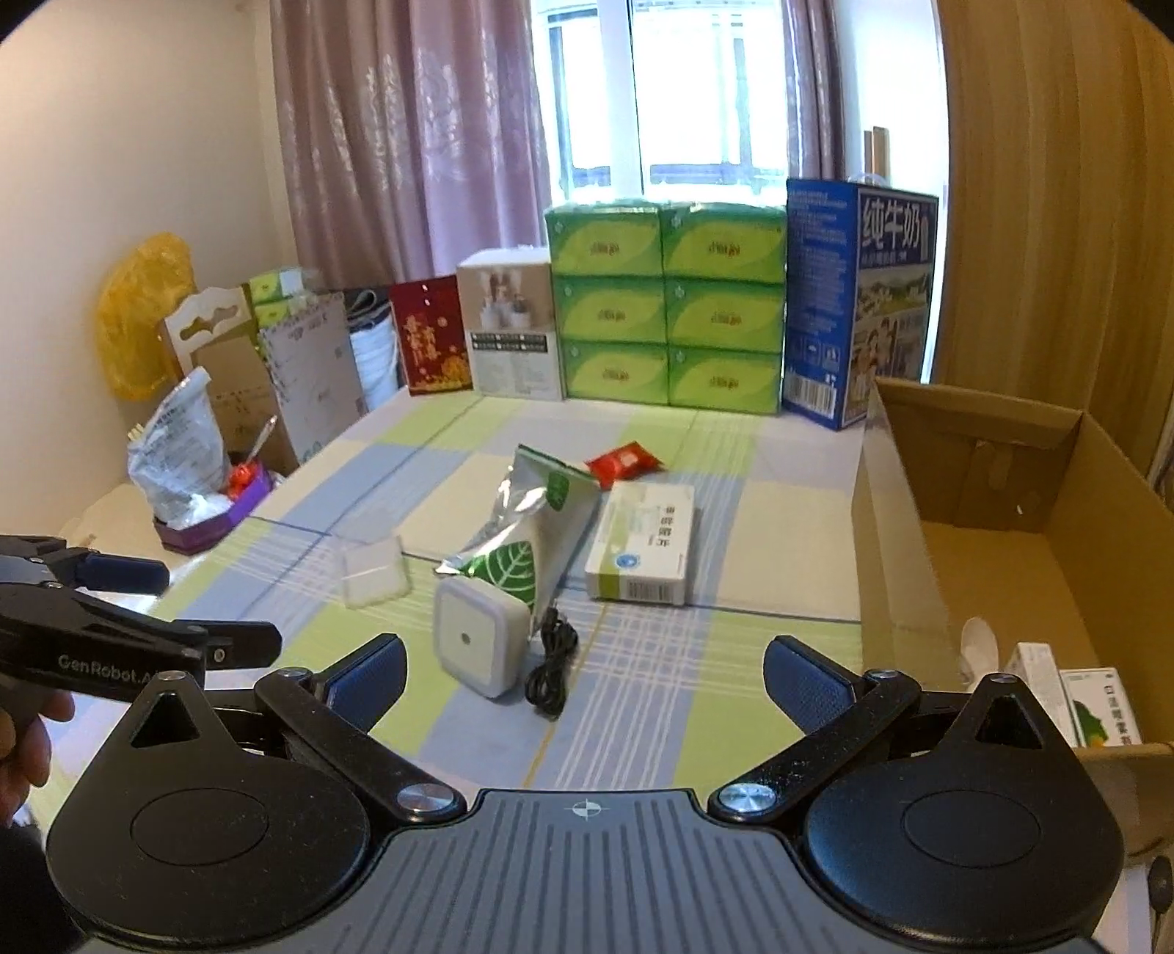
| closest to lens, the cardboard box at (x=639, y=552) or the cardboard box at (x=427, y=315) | cardboard box at (x=639, y=552) |
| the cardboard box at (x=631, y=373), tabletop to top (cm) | 7.3 |
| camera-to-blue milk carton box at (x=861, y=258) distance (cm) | 47.3 |
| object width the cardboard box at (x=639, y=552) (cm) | 7.1 |
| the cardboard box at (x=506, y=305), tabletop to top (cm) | 18.5 |
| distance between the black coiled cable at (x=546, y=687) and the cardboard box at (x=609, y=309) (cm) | 44.9 |
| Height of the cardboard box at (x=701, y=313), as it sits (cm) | 14.9 |
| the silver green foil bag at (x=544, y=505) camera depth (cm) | 42.4 |
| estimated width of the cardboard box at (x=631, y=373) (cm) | 7.2 |
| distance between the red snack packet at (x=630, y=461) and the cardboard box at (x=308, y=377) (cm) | 107.7 |
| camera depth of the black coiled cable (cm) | 32.0 |
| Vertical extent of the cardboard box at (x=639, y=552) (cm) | 2.5 |
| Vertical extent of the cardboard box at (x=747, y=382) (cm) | 6.7 |
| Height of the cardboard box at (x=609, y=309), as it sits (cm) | 14.7 |
